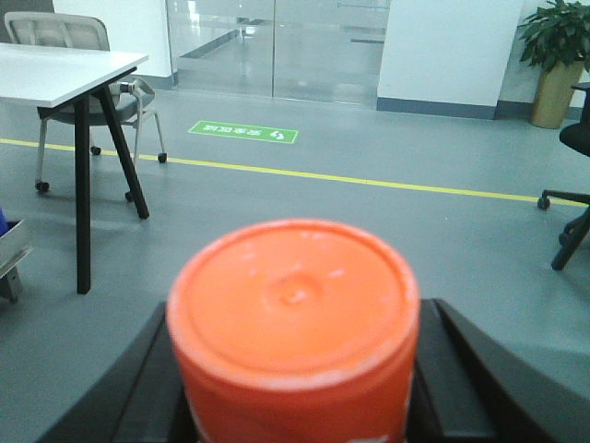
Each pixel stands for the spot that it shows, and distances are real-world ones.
point-to-point distance the spot at pixel (125, 286)–the spot at pixel (268, 185)	1.05 metres
the spot at pixel (21, 171) / the spot at pixel (235, 236) distance	2.97 metres
depth of the spot at pixel (125, 286)	1.73 metres
the spot at pixel (235, 236) z distance from camera	0.10 metres
spatial distance the spot at pixel (531, 22) to the spot at pixel (142, 243)	3.24 metres
